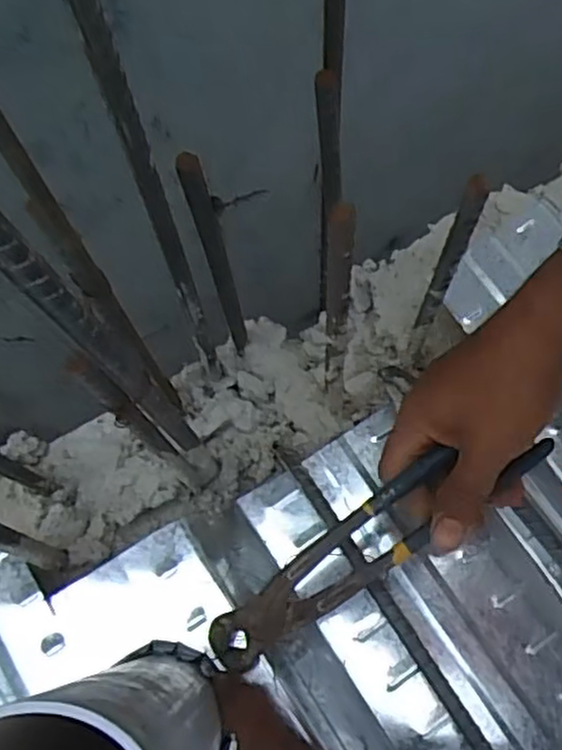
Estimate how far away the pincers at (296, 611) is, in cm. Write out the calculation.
Edge pixels: (226, 670), (550, 437)
True size ≈ 22.9 cm
Size in pixels = √((550 - 226)² + (670 - 437)²) = 399 px
Focal length ≈ 700 px
Depth = focal length · true size / size in pixels = 700 · 22.9 / 399 = 40.2 cm
